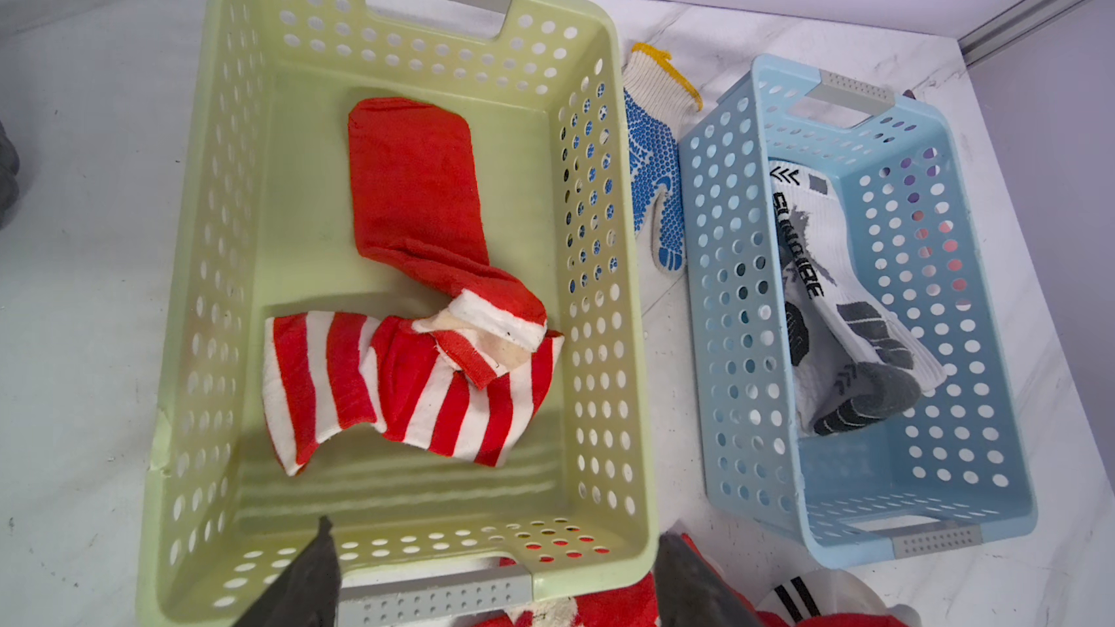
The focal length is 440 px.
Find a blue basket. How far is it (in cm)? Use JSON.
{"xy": [847, 491], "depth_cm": 34.7}
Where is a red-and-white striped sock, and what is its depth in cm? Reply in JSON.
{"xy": [354, 369], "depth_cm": 21.7}
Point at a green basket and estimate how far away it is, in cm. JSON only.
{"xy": [297, 53], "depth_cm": 27.2}
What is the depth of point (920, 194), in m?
0.366
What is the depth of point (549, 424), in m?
0.290
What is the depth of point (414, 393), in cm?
24.5
